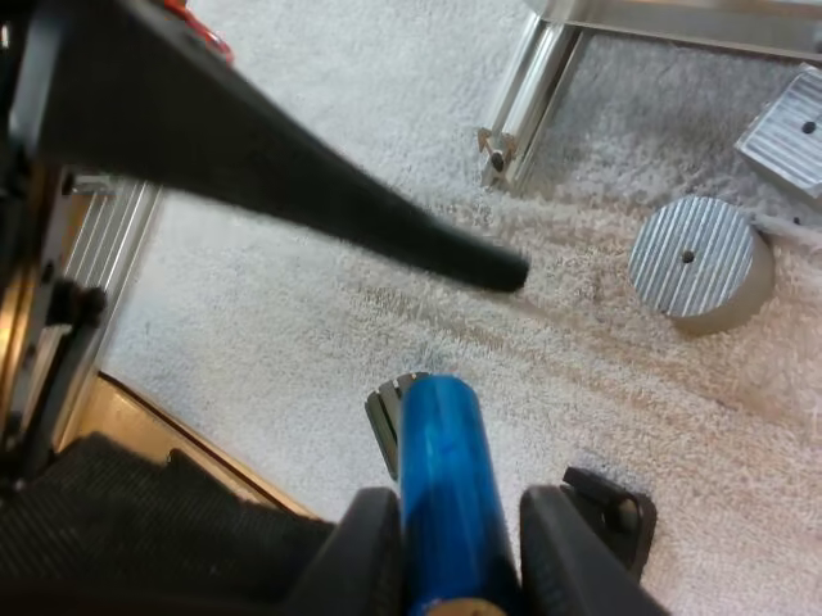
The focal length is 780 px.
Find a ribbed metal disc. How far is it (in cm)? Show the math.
Position in the image: (700, 268)
Edges: (642, 228), (763, 300)
Size in pixels = sqrt((763 - 642)^2 + (300 - 228)^2) = 141 px
Real size ≈ 5.5 cm
Distance from the camera = focal length * real size / size in pixels = 780 * 5.5 / 141 = 30.4 cm
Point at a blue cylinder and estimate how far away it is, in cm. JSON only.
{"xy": [455, 535], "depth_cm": 10.4}
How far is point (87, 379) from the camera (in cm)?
61.6
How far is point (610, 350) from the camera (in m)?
0.351
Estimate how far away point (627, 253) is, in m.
0.357
